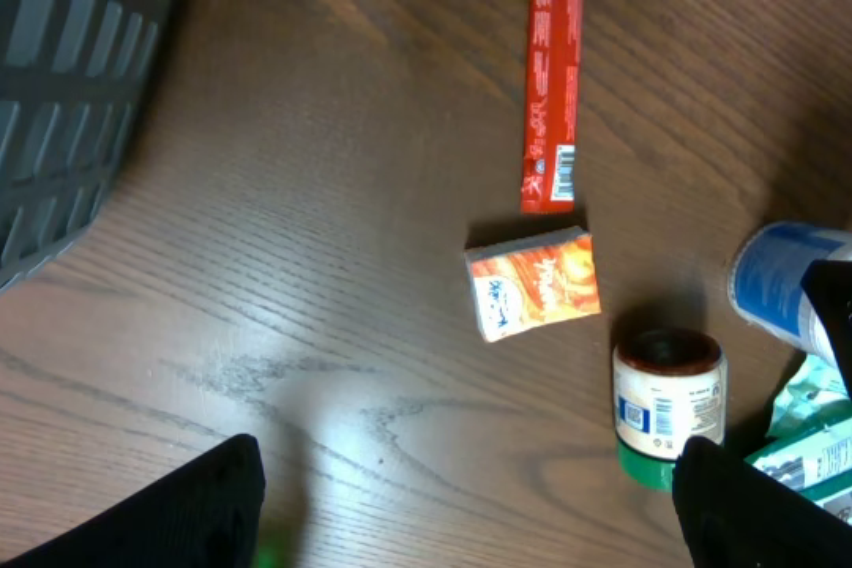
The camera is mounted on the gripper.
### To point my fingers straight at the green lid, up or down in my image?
Down

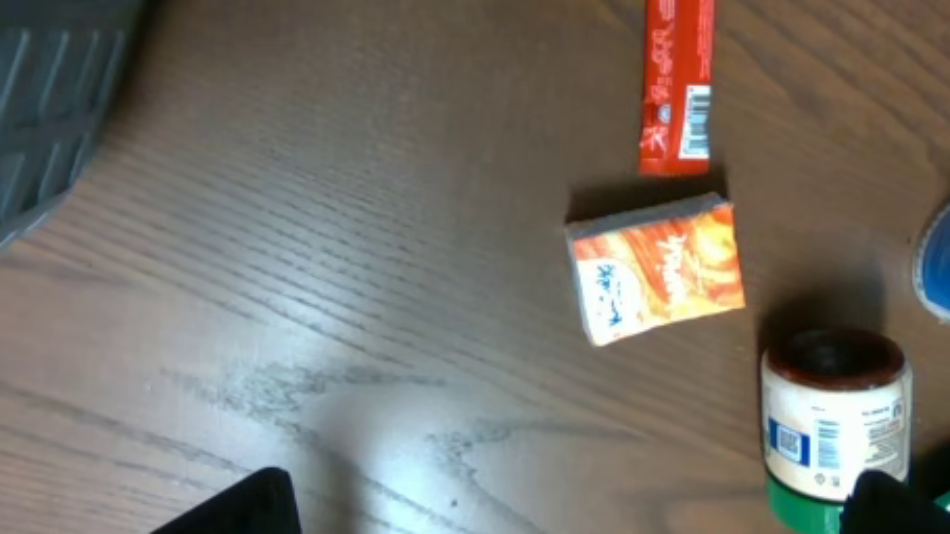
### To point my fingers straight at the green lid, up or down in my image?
Down

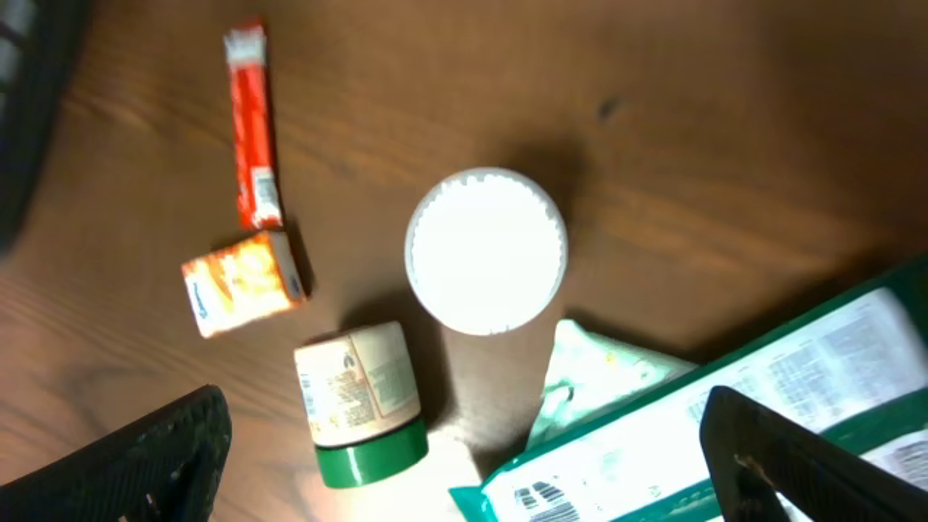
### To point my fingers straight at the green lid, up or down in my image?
Down

